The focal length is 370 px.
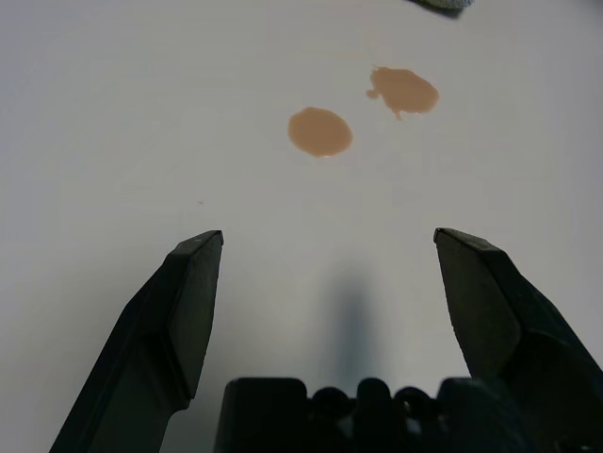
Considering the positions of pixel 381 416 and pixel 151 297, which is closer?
pixel 381 416

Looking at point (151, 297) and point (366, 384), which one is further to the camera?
point (151, 297)

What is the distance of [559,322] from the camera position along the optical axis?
0.074 meters

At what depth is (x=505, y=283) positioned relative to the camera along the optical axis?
8.4cm

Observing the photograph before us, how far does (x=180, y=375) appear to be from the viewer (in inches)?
3.28

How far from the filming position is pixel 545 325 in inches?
2.87

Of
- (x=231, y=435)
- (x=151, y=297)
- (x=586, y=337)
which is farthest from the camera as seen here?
(x=586, y=337)

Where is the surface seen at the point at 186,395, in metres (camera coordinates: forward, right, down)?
(0.087, -0.027, 0.039)

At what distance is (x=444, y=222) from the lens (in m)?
0.195

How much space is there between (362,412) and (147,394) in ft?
0.153

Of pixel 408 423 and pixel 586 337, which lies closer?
pixel 408 423

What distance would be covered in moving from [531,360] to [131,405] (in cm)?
7.9

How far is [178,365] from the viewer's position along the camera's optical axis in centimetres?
8.2

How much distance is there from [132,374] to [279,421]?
0.112 ft

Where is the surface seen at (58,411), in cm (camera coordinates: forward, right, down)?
(12.7, -8.3, 6.3)

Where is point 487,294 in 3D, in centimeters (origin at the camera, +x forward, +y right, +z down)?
(8.8, 4.4, 1.6)

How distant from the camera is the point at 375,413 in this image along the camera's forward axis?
0.055m

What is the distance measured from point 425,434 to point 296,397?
19mm

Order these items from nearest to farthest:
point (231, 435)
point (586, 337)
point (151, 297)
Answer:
point (231, 435) < point (151, 297) < point (586, 337)

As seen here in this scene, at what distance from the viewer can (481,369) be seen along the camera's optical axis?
89 mm

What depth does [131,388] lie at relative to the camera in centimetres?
7.1

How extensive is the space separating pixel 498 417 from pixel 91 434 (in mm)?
62

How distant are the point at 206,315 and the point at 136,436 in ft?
0.119
